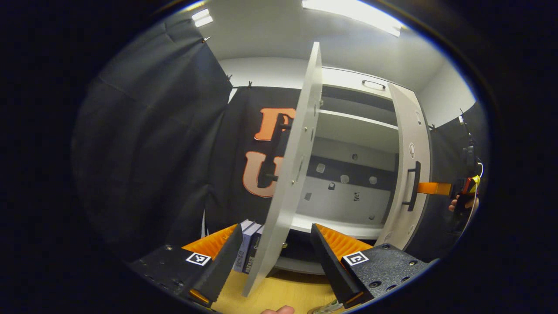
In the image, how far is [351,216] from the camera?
57.7cm

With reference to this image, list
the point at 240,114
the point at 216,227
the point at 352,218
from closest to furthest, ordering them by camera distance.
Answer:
the point at 352,218 < the point at 216,227 < the point at 240,114

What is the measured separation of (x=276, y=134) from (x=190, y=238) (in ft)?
3.243

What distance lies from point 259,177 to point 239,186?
0.164 m

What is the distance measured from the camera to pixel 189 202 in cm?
65.6

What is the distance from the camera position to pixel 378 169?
23.22 inches

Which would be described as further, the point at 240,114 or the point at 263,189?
the point at 240,114

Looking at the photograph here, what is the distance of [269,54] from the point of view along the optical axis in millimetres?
1796

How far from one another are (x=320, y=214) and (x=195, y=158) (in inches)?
30.10

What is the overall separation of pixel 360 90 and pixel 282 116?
2.005 feet

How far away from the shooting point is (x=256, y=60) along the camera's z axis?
1.826 meters

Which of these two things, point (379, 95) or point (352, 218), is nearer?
point (379, 95)

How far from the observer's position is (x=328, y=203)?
621 mm

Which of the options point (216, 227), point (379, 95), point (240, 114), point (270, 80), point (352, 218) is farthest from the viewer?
point (270, 80)

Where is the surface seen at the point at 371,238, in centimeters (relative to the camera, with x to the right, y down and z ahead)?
(32.0, 30.7, 32.0)

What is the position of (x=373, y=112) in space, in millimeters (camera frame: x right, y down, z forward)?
(480, -267, 541)

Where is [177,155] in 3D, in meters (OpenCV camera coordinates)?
(-0.499, -0.021, 0.564)

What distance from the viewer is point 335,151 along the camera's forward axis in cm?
66.6

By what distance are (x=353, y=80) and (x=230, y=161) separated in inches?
37.01

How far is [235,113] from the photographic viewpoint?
1.027 m

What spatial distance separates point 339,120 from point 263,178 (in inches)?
24.30

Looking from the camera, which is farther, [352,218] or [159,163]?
[352,218]

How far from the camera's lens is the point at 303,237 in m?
0.581
